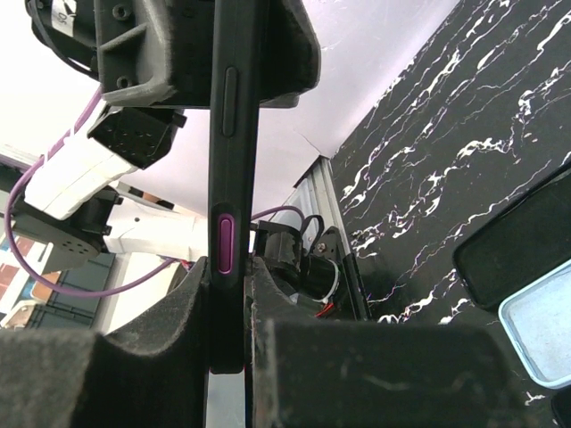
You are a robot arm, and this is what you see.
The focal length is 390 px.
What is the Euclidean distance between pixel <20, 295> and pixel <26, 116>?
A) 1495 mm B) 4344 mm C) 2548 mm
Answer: C
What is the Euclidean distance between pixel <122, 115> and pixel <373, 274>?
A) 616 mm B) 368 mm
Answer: B
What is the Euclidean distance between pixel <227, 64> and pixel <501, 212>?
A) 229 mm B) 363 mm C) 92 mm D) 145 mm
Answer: B
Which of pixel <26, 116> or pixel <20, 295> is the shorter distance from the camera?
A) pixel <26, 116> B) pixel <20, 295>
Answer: A
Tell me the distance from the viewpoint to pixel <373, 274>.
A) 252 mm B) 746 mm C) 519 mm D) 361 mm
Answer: C
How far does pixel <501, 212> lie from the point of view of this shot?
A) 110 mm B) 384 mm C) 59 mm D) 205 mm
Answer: B
